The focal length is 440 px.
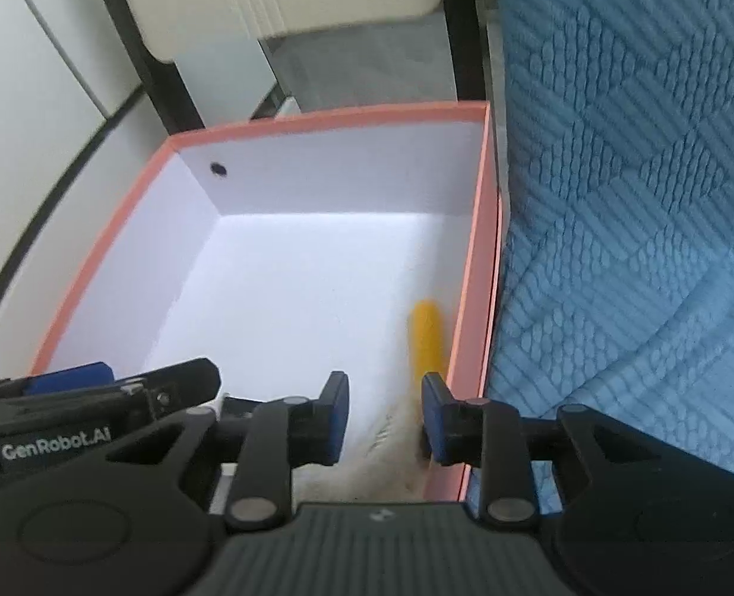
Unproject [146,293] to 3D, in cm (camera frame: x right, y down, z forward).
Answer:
(-23.5, -0.3, 42.4)

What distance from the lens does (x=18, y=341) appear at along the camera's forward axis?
41.3 centimetres

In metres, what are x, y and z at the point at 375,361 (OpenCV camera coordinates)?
(0.006, 0.053, 0.358)

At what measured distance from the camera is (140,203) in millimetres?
388

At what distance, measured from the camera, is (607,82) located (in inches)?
9.08

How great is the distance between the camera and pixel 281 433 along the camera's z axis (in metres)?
0.082

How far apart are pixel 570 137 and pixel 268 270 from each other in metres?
0.317

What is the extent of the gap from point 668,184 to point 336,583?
350 millimetres

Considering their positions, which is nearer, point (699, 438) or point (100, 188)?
point (699, 438)

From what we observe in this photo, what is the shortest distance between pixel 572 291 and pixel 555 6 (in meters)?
0.230

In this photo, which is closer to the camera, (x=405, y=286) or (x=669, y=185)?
(x=669, y=185)

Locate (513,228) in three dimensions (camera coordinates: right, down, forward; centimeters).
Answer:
(12.4, -5.8, 35.1)

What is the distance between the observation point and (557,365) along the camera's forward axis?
31.5cm

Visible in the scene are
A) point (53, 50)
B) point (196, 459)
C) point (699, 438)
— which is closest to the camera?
point (196, 459)

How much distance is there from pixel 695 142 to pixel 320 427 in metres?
0.317

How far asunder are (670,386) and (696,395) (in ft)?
0.085

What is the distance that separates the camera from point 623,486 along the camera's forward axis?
0.055 meters

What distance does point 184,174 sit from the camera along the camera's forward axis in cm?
42.2

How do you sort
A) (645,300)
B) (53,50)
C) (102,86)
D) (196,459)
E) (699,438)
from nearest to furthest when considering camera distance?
(196,459) < (699,438) < (645,300) < (53,50) < (102,86)

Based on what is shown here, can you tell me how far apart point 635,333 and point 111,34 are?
0.736m

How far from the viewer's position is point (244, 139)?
1.190ft

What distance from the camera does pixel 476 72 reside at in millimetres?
276
